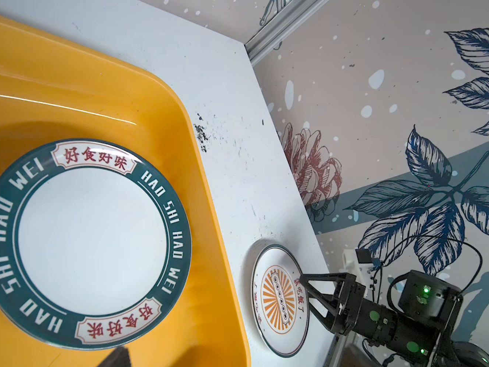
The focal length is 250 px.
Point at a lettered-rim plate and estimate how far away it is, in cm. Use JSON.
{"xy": [65, 328], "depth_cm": 19.0}
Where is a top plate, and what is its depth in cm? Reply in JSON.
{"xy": [85, 248], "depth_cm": 22.7}
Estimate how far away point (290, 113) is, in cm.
67.1
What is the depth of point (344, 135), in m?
0.603
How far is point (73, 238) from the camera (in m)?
0.222
